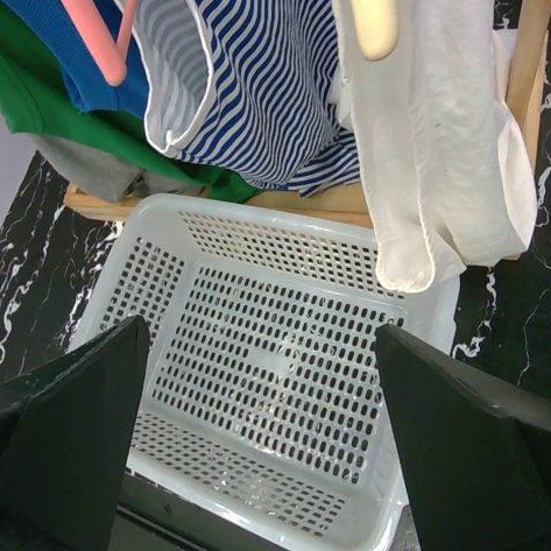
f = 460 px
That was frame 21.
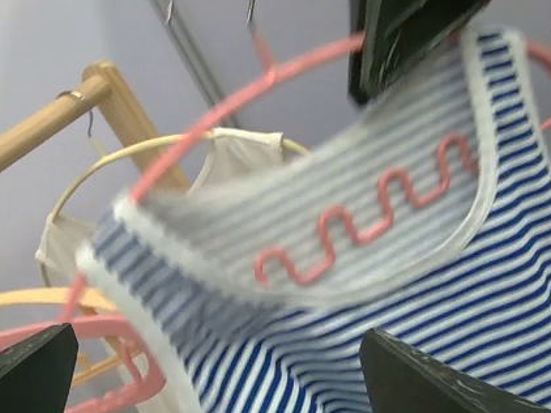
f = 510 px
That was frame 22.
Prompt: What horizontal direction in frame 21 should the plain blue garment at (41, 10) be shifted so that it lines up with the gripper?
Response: right

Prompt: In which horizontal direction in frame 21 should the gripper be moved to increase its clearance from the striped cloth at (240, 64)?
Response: right

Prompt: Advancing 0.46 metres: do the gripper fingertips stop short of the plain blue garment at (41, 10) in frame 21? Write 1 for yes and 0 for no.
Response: 0

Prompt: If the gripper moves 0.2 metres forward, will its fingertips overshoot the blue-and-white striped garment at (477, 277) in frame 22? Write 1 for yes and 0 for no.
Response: 1

